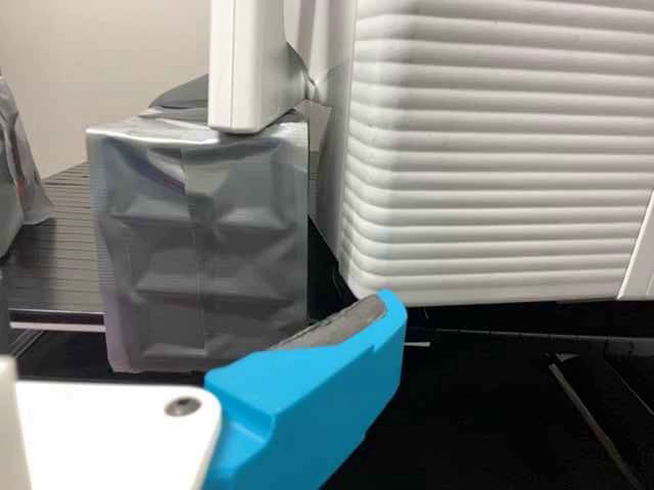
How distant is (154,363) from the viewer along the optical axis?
223 millimetres

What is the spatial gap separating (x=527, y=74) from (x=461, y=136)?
0.030 meters

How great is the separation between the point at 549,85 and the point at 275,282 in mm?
135

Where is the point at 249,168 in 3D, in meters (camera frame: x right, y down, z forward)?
(-0.031, -0.031, 0.181)

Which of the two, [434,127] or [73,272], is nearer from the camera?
[434,127]

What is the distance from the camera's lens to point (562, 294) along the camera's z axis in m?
0.199

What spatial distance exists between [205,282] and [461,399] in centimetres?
31.8

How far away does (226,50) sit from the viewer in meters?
0.167

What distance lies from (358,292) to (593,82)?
0.397 feet

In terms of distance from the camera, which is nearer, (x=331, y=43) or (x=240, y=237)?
(x=240, y=237)

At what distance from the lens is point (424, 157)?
0.169 meters

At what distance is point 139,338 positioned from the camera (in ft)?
0.714

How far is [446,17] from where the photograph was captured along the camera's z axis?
15.2 centimetres

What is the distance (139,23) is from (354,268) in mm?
774

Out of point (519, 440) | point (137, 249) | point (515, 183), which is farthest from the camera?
point (519, 440)

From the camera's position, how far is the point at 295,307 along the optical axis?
0.209m

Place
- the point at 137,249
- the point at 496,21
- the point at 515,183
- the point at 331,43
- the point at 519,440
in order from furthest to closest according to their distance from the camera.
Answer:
1. the point at 519,440
2. the point at 331,43
3. the point at 137,249
4. the point at 515,183
5. the point at 496,21

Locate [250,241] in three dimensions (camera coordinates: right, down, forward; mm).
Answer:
(-33, -2, 195)

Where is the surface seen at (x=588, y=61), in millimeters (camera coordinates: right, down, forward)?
(94, -66, 162)

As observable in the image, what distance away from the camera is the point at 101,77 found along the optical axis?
0.817 meters

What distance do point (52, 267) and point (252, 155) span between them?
26.0 centimetres

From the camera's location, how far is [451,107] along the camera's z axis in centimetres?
16.4
